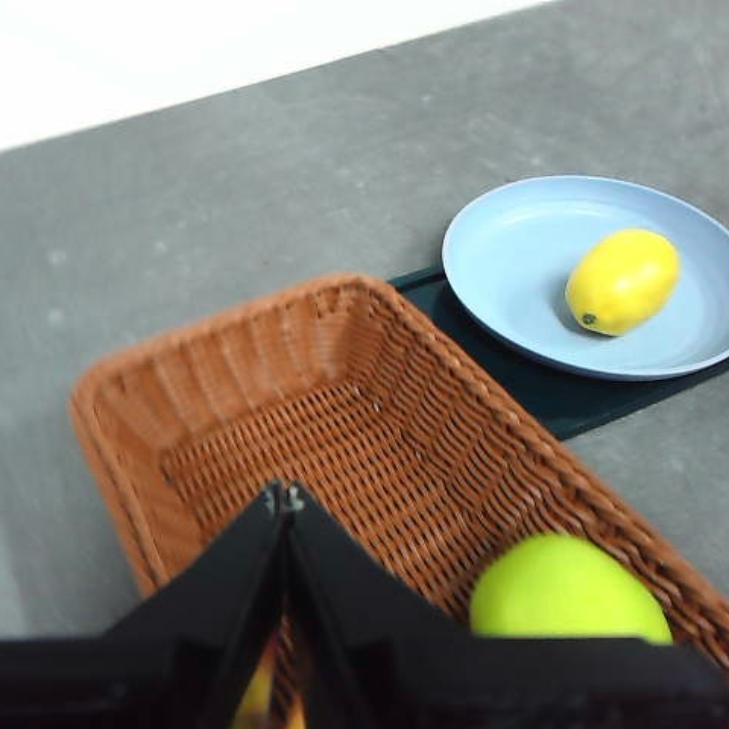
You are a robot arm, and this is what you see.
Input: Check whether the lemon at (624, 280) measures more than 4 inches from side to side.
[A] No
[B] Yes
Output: A
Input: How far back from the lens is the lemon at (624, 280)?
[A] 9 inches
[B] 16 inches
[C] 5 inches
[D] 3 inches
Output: B
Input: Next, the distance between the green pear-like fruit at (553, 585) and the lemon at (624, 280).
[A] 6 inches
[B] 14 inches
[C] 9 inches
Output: C
